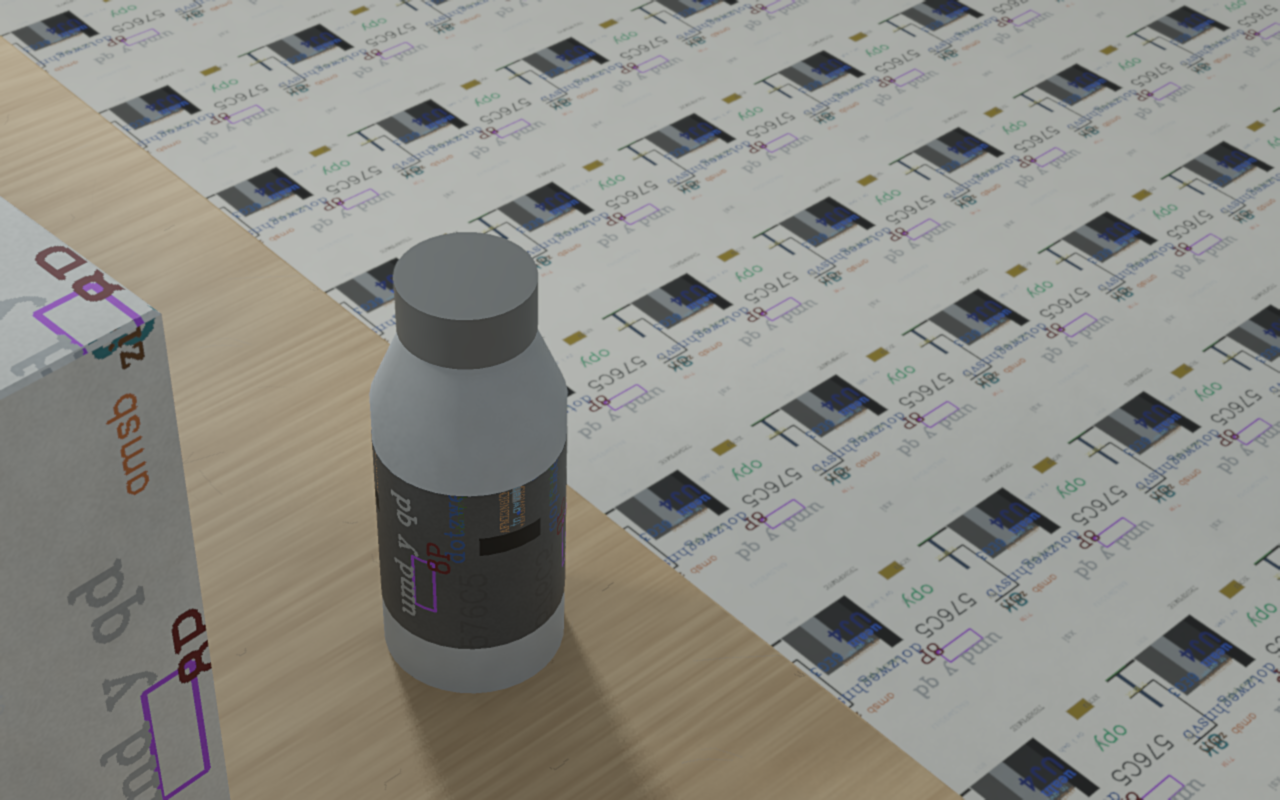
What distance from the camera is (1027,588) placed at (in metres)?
1.386

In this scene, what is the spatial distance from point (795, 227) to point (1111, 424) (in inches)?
12.07

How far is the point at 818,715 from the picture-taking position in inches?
19.54

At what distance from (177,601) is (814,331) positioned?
4.165 feet

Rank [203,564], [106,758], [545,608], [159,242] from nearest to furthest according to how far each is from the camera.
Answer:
1. [106,758]
2. [545,608]
3. [203,564]
4. [159,242]

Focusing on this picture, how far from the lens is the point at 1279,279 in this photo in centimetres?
164.6

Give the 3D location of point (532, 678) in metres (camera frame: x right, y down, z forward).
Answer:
(-0.025, 0.065, 0.502)

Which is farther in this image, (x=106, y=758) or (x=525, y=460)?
(x=525, y=460)

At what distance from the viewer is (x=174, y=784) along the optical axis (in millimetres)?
350

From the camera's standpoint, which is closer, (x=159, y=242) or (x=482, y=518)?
(x=482, y=518)

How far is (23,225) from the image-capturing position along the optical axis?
308mm

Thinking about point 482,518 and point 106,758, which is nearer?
point 106,758

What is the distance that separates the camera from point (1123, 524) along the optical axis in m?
1.435

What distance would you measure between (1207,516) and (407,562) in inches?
41.72

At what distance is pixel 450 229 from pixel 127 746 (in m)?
1.338

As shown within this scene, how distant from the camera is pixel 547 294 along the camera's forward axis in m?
1.602

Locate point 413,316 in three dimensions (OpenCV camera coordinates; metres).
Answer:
(-0.046, -0.017, 0.439)

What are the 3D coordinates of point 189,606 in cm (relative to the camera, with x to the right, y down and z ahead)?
(-6.9, 3.2, 33.0)

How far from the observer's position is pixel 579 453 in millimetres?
1470

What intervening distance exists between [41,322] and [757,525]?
3.757 feet

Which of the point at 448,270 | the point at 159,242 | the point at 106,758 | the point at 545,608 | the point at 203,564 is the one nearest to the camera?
the point at 106,758

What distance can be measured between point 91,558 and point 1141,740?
42.13 inches

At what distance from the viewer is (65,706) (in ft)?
1.050
